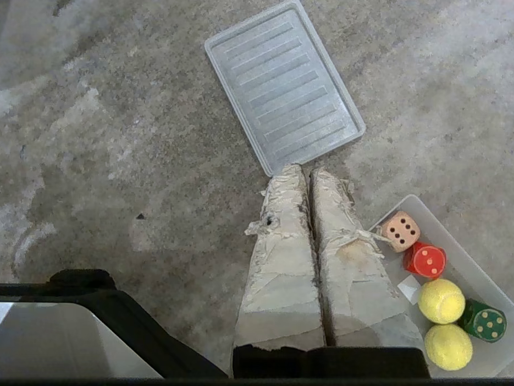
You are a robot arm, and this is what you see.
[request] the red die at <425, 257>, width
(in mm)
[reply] roughly 57 millimeters
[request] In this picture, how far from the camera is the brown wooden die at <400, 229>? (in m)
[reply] The brown wooden die at <400, 229> sits about 0.52 meters away.
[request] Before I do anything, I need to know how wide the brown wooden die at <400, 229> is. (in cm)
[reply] It's about 4 centimeters across.
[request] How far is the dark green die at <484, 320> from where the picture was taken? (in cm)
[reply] I'd say 50 centimeters.
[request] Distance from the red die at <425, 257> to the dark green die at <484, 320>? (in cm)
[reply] Somewhere around 12 centimeters.
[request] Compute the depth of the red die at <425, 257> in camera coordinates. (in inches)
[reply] Estimated at 20 inches.
